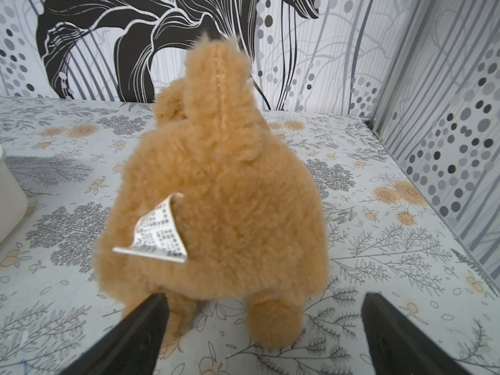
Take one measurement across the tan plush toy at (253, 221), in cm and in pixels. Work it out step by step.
Real size ≈ 11.4 cm
Endpoints: (126, 163), (328, 256)
Size in pixels = √((328 - 126)² + (256 - 163)²) = 222 px
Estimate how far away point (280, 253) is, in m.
0.10
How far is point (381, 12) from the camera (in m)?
0.40
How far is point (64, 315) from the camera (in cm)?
16.7
